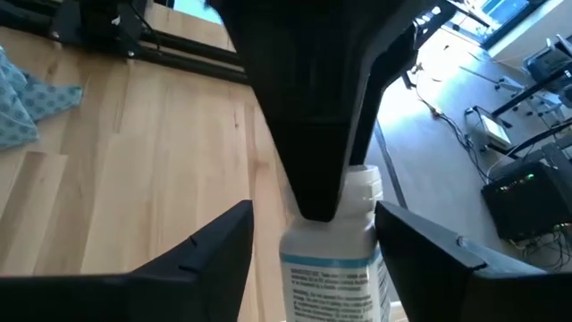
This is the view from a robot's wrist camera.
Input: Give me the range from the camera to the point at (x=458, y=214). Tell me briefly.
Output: That's 7.1 feet.
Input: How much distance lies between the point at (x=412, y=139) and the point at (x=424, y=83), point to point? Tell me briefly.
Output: They're about 3.2 feet apart.
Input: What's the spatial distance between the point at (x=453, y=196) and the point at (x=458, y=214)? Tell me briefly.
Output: I'd say 0.5 feet.
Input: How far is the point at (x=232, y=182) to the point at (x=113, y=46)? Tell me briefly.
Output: The distance is about 1.0 feet.
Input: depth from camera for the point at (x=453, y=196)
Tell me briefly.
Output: That's 7.4 feet.
